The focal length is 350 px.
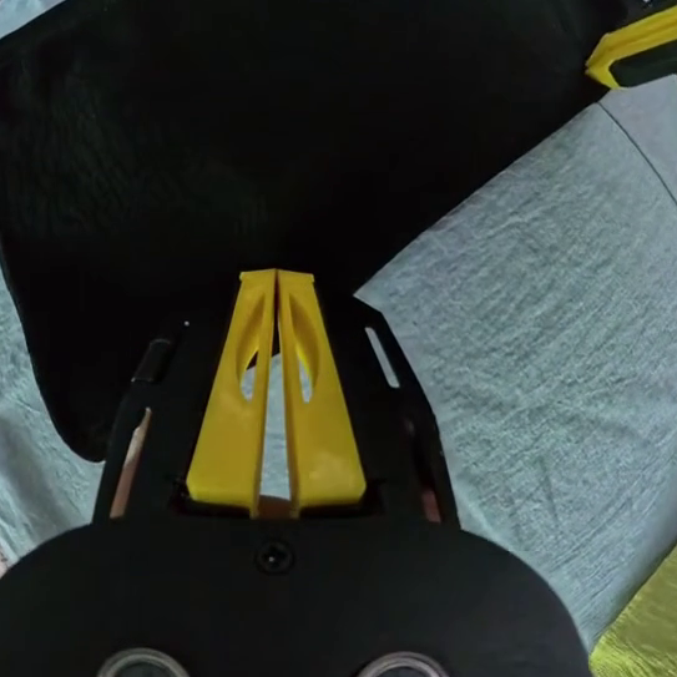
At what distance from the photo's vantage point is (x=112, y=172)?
170 millimetres

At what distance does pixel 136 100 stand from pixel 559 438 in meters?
0.358

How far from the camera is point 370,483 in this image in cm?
7.0

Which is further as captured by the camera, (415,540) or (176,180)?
(176,180)

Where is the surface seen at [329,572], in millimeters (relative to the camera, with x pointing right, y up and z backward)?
(0, -38, -51)

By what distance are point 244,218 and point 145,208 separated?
2.40 inches

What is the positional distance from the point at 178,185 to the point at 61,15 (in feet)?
0.866

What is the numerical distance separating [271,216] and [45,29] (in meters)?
0.308

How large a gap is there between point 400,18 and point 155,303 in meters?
0.263

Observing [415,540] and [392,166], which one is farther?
[392,166]

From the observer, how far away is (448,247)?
207mm

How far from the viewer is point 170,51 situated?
6.87 inches

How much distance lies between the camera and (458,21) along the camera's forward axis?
7.51 inches

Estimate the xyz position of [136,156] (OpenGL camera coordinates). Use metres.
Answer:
(-0.122, 0.110, -0.172)

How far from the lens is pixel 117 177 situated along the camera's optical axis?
0.561 feet

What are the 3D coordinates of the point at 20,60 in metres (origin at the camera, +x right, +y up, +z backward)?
(-0.273, 0.238, -0.156)

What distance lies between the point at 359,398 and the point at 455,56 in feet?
0.811

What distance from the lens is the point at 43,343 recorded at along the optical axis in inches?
6.31

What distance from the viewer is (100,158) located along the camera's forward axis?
169 mm

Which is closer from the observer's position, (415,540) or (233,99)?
(415,540)

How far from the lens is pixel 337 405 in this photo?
0.267 feet
